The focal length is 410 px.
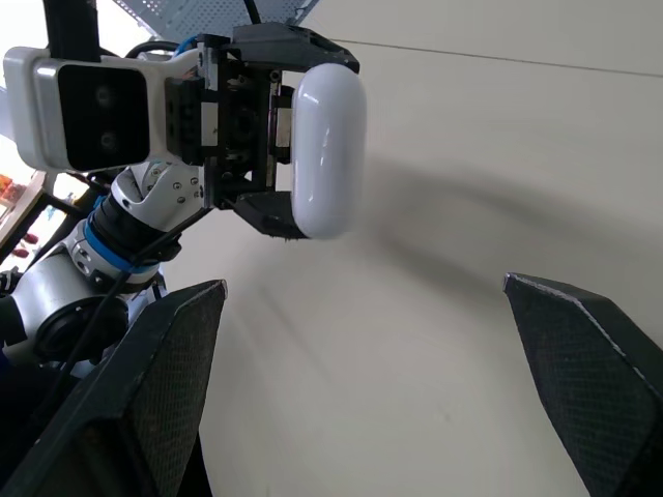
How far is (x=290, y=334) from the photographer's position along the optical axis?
12.67 inches

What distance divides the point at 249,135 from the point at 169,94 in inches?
1.55

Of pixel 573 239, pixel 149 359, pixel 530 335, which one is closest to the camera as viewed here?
pixel 149 359

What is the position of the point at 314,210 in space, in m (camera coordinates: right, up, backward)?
(-0.005, 0.011, -0.113)

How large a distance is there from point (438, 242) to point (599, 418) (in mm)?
209

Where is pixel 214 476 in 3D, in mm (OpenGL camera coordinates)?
(-90, -172, -302)

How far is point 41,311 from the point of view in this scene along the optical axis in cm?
29.9

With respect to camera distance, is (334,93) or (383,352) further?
(383,352)

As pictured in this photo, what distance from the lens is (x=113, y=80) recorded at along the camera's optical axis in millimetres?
164

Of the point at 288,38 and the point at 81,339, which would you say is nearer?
the point at 288,38

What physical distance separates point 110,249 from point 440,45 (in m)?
0.349

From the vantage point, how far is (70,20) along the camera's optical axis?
0.155 m

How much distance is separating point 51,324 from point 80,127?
0.206 metres

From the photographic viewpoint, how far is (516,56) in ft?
1.029

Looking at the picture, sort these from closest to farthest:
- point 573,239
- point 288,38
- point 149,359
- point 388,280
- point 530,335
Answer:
point 149,359
point 530,335
point 288,38
point 573,239
point 388,280

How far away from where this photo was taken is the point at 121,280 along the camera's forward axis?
0.306 m

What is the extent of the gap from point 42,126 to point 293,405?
223 millimetres

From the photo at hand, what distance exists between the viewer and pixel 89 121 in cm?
16.0

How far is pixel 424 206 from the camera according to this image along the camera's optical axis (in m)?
0.296

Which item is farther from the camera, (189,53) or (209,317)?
(189,53)

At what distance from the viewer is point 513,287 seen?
0.328 ft

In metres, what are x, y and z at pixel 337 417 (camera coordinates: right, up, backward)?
(0.003, -0.107, -0.257)

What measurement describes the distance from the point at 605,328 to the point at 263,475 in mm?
266
